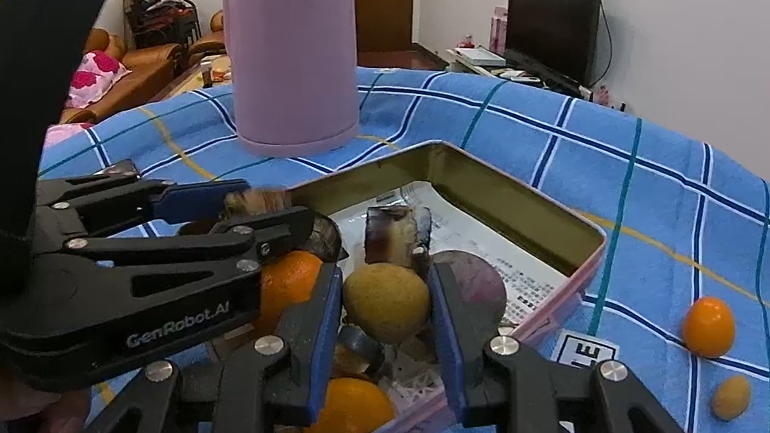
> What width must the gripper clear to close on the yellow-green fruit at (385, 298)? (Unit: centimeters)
roughly 2.7 cm
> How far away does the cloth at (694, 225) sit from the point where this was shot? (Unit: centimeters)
roughly 22.7 cm
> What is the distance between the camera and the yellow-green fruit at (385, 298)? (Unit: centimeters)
roughly 10.6 cm
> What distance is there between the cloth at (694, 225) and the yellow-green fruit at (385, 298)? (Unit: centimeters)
roughly 28.7 cm
